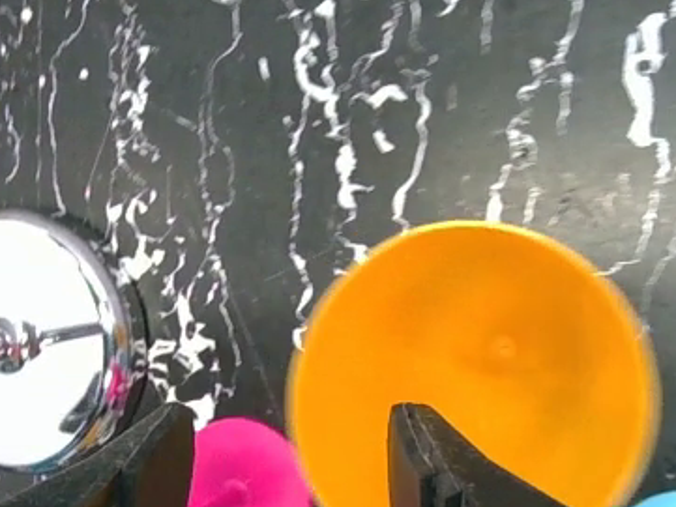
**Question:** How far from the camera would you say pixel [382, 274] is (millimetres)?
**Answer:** 182 millimetres

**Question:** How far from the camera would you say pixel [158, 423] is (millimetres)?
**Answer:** 123 millimetres

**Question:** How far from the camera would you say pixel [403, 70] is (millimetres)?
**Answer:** 338 millimetres

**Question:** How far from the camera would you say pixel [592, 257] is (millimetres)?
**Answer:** 313 millimetres

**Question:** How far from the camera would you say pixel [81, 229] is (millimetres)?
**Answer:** 386 millimetres

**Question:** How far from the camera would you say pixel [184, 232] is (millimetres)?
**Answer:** 372 millimetres

